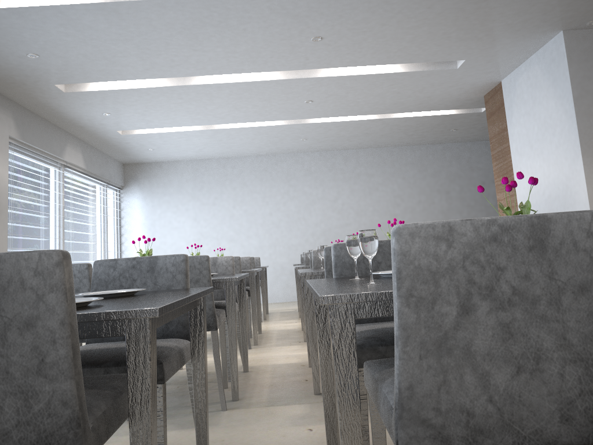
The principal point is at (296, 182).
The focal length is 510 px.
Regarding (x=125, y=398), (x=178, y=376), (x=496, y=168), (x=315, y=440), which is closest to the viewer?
(x=125, y=398)

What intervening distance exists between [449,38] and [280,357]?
2.99m

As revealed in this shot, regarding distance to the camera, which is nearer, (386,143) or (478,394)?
(478,394)

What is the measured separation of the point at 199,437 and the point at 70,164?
574 centimetres

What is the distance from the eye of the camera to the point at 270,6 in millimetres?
3665

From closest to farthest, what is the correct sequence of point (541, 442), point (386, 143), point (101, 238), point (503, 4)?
point (541, 442) → point (503, 4) → point (101, 238) → point (386, 143)

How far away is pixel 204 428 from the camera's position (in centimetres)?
169

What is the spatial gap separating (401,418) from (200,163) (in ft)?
26.9

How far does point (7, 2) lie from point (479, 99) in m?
5.14

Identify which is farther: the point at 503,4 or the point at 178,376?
the point at 503,4

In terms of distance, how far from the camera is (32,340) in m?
0.90

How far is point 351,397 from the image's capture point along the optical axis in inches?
41.6

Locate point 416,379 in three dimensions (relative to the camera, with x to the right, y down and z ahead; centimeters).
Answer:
(20, 33, 86)

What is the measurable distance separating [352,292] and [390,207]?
7822 millimetres

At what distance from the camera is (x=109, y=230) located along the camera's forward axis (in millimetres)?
8316

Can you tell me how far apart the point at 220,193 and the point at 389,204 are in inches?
114

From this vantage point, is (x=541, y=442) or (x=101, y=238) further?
(x=101, y=238)

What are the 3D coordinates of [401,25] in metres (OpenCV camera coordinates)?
(0.84, -1.26, 4.12)

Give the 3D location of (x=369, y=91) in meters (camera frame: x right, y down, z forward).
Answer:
(0.83, -1.02, 5.77)

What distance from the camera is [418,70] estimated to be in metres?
5.21

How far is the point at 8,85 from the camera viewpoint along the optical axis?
4.82 m

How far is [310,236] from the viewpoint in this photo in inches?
341

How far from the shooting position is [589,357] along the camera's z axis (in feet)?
2.77
